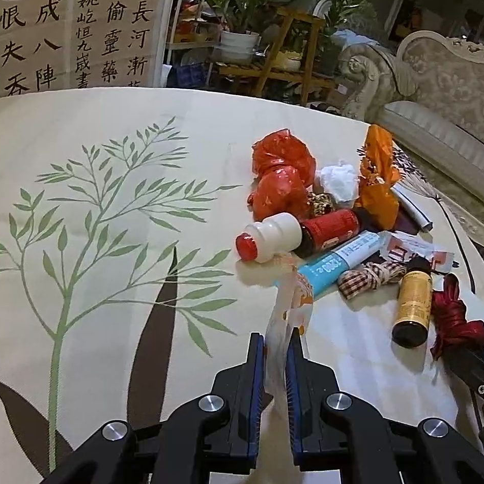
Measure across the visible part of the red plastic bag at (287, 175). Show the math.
Real size ~ 4.8 cm
Opposite edges: (254, 173), (313, 178)
Apparent size = sqrt((313 - 254)**2 + (178 - 173)**2) = 59 px
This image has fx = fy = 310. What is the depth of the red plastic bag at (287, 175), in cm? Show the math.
Depth = focal length * real size / apparent size = 310 * 4.8 / 59 = 25.2 cm
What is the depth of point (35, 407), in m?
0.10
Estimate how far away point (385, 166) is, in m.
0.25
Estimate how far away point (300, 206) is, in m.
0.23
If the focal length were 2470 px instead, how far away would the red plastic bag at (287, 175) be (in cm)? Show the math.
Depth = focal length * real size / apparent size = 2470 * 4.8 / 59 = 200.9 cm
